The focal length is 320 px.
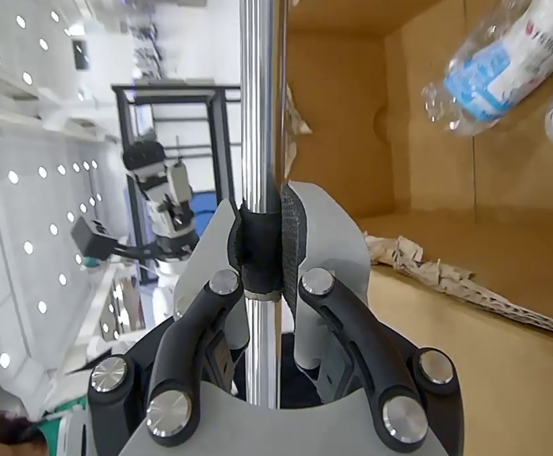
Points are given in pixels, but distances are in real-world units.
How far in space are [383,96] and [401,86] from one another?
28mm

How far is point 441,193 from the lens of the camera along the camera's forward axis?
33.2 centimetres

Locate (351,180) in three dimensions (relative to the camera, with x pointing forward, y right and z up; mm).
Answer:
(380, 82, 54)

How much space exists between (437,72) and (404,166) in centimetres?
11.4

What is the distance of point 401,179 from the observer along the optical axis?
0.39 meters

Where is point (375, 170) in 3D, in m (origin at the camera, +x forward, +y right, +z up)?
(0.390, 0.115, 0.069)

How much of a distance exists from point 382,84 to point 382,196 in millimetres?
139

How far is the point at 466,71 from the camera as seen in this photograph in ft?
0.70

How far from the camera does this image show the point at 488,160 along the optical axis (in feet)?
0.90

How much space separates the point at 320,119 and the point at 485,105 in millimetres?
178

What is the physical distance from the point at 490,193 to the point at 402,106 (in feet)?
0.48

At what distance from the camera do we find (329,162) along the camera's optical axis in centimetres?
36.5

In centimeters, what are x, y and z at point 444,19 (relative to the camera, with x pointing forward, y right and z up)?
(28.1, 15.9, 20.0)

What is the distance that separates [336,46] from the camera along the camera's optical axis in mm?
350

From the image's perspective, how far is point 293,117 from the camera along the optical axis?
0.34m

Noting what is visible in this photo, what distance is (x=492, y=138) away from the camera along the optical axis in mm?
265

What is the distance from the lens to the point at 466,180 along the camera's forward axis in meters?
0.30

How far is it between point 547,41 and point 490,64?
0.04 m
